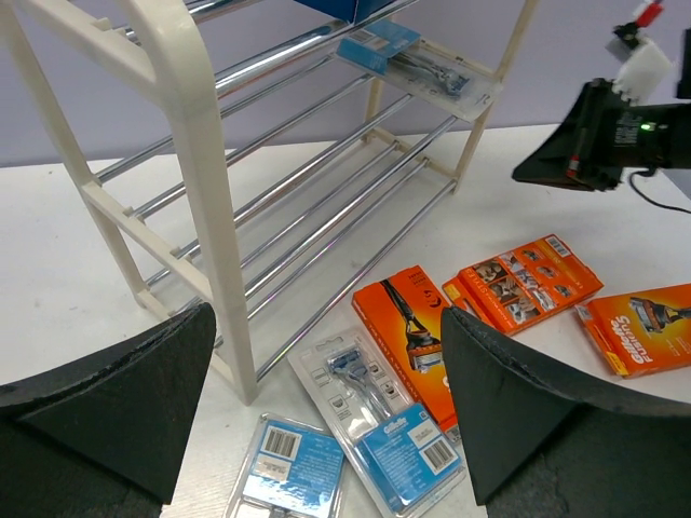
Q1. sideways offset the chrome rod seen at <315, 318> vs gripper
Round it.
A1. left: 0.03 metres

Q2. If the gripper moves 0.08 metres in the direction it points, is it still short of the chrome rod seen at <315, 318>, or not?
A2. yes

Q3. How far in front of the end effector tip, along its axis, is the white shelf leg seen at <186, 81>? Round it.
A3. 0.07 metres

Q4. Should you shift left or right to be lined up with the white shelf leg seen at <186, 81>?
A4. left

